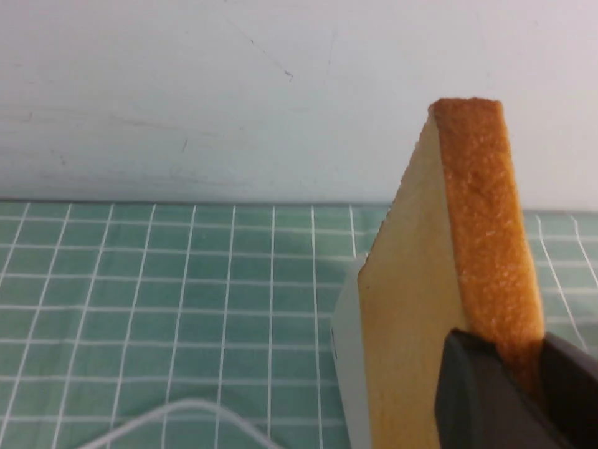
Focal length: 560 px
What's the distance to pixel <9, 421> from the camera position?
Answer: 49.8 centimeters from the camera.
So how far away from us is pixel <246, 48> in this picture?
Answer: The depth is 52.6 centimeters.
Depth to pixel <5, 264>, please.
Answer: Its depth is about 59.6 centimeters.
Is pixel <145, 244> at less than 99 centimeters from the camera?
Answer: Yes
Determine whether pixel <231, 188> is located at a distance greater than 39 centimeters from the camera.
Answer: Yes
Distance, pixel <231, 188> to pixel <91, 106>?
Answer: I get 18.7 centimeters.
